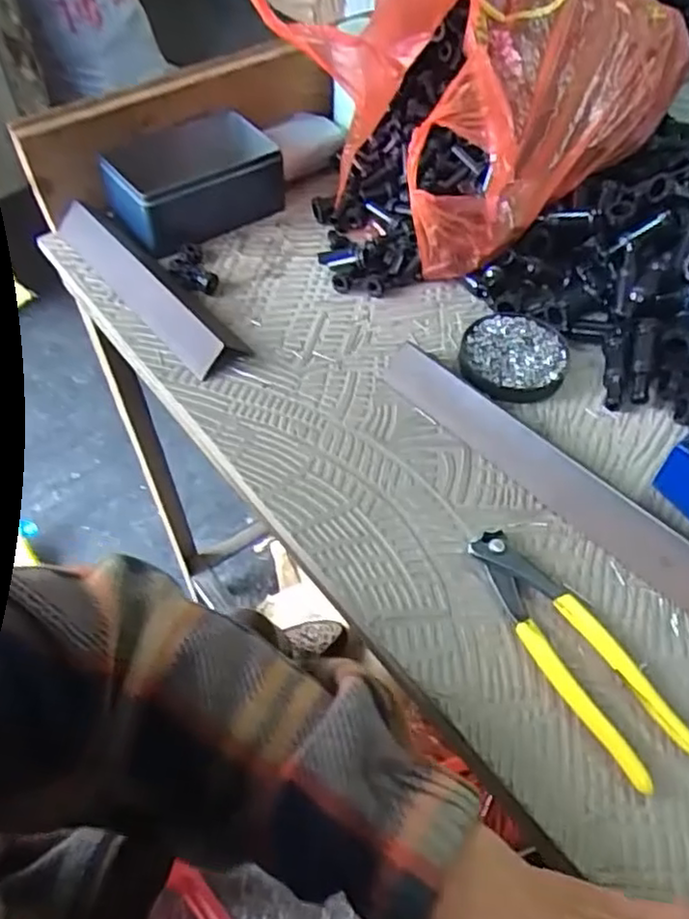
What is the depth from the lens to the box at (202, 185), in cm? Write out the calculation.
Opposite edges: (112, 212), (278, 147)
True size across the view ≈ 16.6 cm
Apparent size = √((278 - 112)² + (212 - 147)²) = 178 px
Focal length ≈ 690 px
Depth = focal length × true size / apparent size = 690 × 16.6 / 178 = 64.3 cm
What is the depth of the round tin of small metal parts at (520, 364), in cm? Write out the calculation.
Opposite edges: (457, 358), (569, 358)
True size across the view ≈ 8.8 cm
Apparent size = 569 - 457 = 112 px
Depth = focal length × true size / apparent size = 690 × 8.8 / 112 = 54.2 cm
